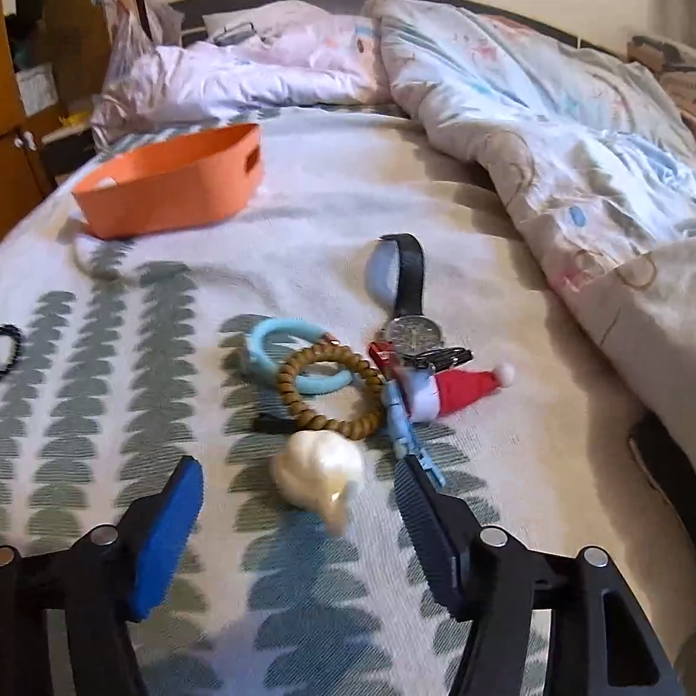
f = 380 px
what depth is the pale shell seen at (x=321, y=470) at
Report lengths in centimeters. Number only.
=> 12.9
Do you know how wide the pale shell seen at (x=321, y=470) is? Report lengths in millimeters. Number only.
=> 31
